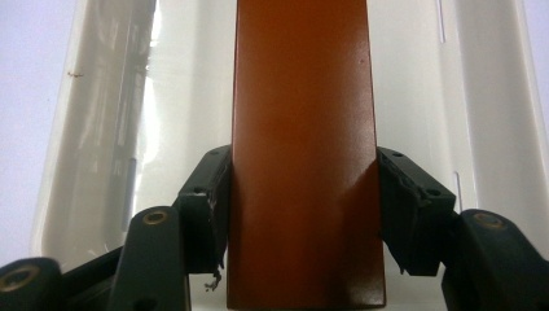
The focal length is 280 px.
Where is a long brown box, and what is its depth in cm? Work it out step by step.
Location: (306, 252)
Edges: (233, 154), (374, 154)
Span in the image = 374 - 233 = 141 px
Real span ≈ 4.1 cm
Distance = focal length × real span / span in the image = 280 × 4.1 / 141 = 8.1 cm
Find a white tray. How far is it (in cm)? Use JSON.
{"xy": [145, 105], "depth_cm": 14.5}
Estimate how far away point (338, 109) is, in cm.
8.3
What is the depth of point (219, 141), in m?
0.145
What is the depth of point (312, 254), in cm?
7.6
